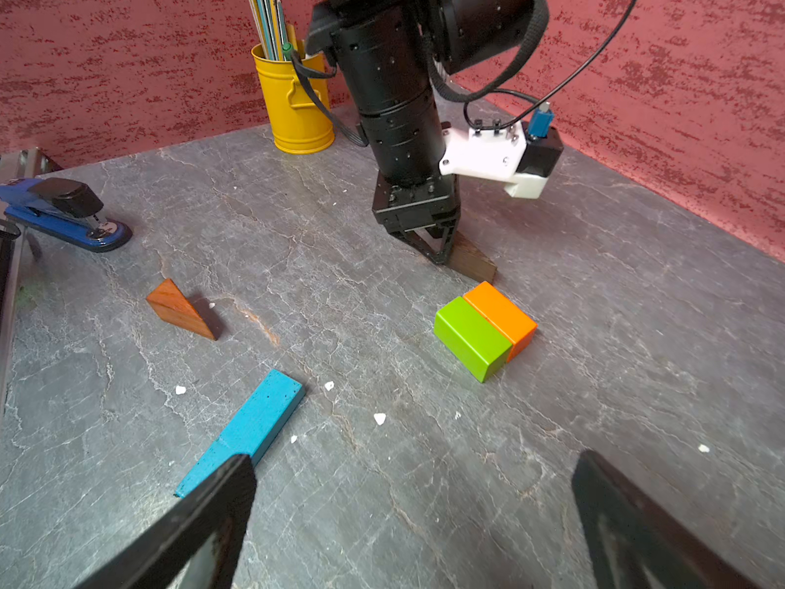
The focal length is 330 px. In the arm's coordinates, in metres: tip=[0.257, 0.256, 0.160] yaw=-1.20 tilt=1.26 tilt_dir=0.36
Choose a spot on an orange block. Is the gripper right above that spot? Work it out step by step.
Orange block: at (501, 312)
Going straight down, the gripper lands at: (406, 565)
Gap right in the picture ≈ 0.079 m
Gap up in the picture ≈ 0.155 m
Picture right, in the arm's axes = (cos(yaw), sin(yaw)) = (cos(-1.20), sin(-1.20)) = (0.362, -0.932)
Picture up, in the arm's axes = (-sin(yaw), cos(yaw)) = (0.932, 0.362)
Move = gap right · picture right + gap up · picture up = 0.079 · (0.362, -0.932) + 0.155 · (0.932, 0.362) = (0.173, -0.018) m
Target = tip + move = (0.257, 0.256) + (0.173, -0.018) = (0.430, 0.238) m
Length of the move = √(0.173² + (-0.018)²) = 0.174 m
Lined up (within 0.02 m)? 0.174 ≥ 0.02, so no
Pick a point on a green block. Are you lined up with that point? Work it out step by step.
Green block: at (469, 335)
Going straight down, the gripper lands at: (406, 565)
Gap right in the picture ≈ 0.048 m
Gap up in the picture ≈ 0.134 m
Picture right, in the arm's axes = (cos(yaw), sin(yaw)) = (cos(-1.20), sin(-1.20)) = (0.362, -0.932)
Picture up, in the arm's axes = (-sin(yaw), cos(yaw)) = (0.932, 0.362)
Move = gap right · picture right + gap up · picture up = 0.048 · (0.362, -0.932) + 0.134 · (0.932, 0.362) = (0.142, 0.004) m
Target = tip + move = (0.257, 0.256) + (0.142, 0.004) = (0.399, 0.260) m
Length of the move = √(0.142² + 0.004²) = 0.142 m
Lined up (within 0.02 m)? 0.142 ≥ 0.02, so no
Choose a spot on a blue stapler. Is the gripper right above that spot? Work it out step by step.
Blue stapler: at (58, 206)
Going straight down, the gripper lands at: (406, 565)
Gap right in the picture ≈ -0.348 m
Gap up in the picture ≈ 0.250 m
Picture right, in the arm's axes = (cos(yaw), sin(yaw)) = (cos(-1.20), sin(-1.20)) = (0.362, -0.932)
Picture up, in the arm's axes = (-sin(yaw), cos(yaw)) = (0.932, 0.362)
Move = gap right · picture right + gap up · picture up = -0.348 · (0.362, -0.932) + 0.250 · (0.932, 0.362) = (0.107, 0.415) m
Target = tip + move = (0.257, 0.256) + (0.107, 0.415) = (0.364, 0.671) m
Length of the move = √(0.107² + 0.415²) = 0.429 m
Lined up (within 0.02 m)? 0.429 ≥ 0.02, so no
